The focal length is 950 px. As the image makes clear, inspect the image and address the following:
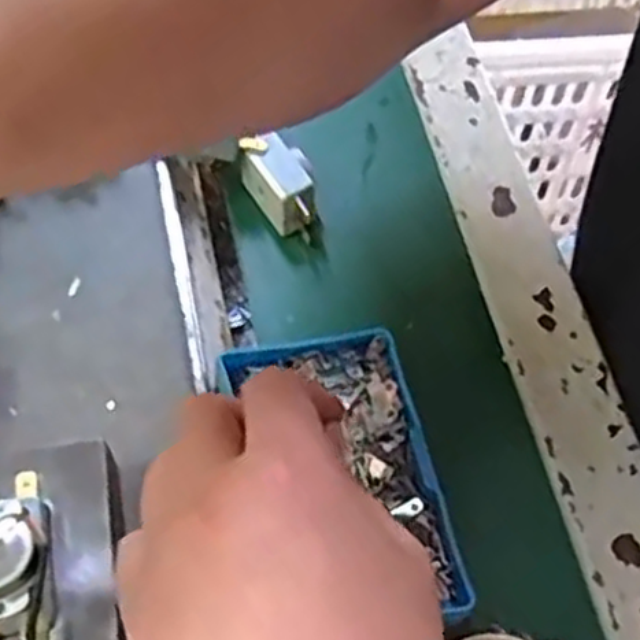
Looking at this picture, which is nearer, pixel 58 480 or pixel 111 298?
pixel 58 480

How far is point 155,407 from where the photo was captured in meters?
0.346

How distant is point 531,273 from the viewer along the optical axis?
1.356 ft

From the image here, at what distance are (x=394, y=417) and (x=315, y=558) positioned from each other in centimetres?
13.6

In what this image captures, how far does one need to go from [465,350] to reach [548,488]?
67 mm

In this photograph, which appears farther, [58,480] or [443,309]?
[443,309]

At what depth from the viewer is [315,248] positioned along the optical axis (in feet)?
1.389

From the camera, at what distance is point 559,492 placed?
1.189ft

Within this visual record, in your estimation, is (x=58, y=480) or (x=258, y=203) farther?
(x=258, y=203)

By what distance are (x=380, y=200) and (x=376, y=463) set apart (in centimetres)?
13.6

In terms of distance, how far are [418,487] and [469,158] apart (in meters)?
0.174

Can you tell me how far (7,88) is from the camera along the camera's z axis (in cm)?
18.1

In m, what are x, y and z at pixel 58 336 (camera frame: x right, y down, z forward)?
(-0.100, 0.006, 0.363)

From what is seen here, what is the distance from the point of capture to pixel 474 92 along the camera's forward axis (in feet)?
1.538

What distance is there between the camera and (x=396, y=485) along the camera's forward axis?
1.145 feet

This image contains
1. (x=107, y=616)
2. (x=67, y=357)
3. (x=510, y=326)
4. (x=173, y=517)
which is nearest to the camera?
(x=173, y=517)

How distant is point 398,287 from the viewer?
0.413 m

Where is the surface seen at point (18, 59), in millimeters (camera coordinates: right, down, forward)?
(-57, -50, 183)

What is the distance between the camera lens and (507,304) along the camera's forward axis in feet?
1.332

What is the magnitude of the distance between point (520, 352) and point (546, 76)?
1.239 feet

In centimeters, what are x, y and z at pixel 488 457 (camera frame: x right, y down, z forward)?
(6.7, 5.4, 37.3)

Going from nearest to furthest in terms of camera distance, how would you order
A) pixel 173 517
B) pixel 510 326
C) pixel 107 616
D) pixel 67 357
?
pixel 173 517 < pixel 107 616 < pixel 67 357 < pixel 510 326

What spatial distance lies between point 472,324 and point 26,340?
0.593ft
